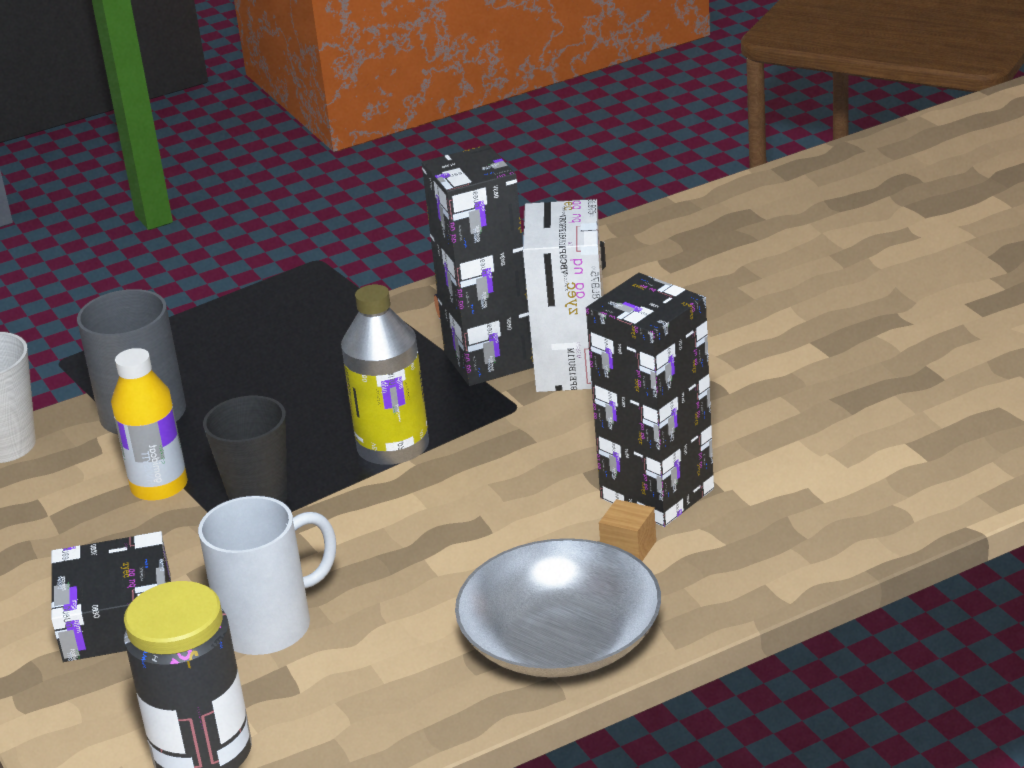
In this image, the depth of the block located at <629, 527> is roughly 1.82 m.
Looking through the camera, the spot at pixel <535, 302> is about 2.02 m away.
The bottle located at <384, 381> has a depth from the camera of 1.94 m.
Relative to the camera, the box located at <561, 289> sits at a depth of 2.01 m.
The camera sees the spot at pixel <515, 291> at a depth of 2.06 m.
The box located at <561, 289> and the bottle located at <384, 381> are 0.19 m apart.
